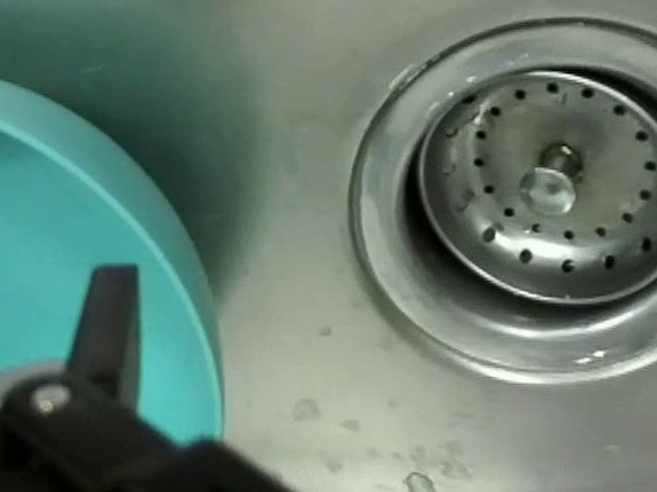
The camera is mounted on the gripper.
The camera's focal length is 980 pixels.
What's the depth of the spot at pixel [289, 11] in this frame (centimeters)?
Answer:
The camera is 27.1 cm from the spot at pixel [289, 11].
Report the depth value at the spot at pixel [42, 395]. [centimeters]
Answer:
11.2 cm or so.
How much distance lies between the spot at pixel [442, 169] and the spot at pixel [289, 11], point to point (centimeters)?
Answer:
Close to 7.1 cm.
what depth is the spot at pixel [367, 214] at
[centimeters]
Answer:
Maybe 30.4 cm.
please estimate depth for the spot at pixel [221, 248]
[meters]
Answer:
I'd say 0.311 m.
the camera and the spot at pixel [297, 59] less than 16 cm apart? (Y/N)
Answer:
N
